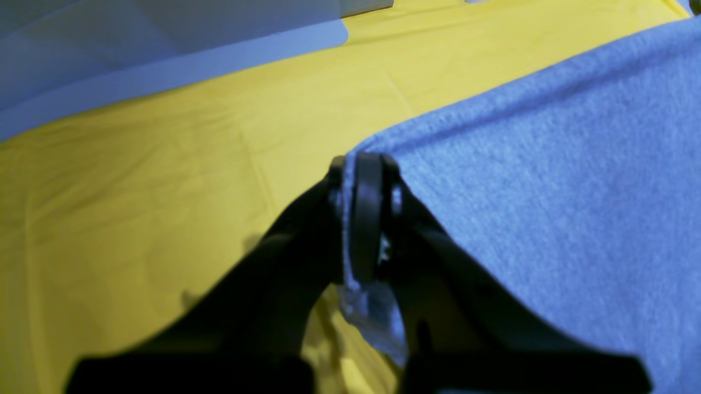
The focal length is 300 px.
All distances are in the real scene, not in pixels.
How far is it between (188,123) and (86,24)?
0.552ft

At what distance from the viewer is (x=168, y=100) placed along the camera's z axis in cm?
41.0

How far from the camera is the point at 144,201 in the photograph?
348 millimetres

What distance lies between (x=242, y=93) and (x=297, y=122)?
0.312ft

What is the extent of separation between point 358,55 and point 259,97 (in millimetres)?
157

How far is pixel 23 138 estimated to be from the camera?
1.275ft

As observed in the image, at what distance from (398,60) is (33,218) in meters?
0.51

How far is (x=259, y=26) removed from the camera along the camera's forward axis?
0.44 metres

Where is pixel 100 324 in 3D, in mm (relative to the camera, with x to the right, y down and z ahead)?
(-258, 125, 296)

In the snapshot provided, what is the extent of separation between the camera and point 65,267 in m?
0.32

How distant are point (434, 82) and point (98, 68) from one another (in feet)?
1.56

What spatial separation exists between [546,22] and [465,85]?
0.21 metres

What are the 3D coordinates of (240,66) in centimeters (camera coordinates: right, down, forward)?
(-17.0, -19.5, 43.3)

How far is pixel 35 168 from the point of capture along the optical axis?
0.37m

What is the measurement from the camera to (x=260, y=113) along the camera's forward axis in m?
0.40

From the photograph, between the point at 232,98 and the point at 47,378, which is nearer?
the point at 47,378

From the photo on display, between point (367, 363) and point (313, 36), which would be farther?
point (313, 36)

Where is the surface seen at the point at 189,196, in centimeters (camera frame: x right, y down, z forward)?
(-19.7, -0.5, 34.9)

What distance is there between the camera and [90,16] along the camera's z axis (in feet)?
1.18

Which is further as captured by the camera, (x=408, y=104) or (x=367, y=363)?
(x=408, y=104)

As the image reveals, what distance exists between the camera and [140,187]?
1.166 ft
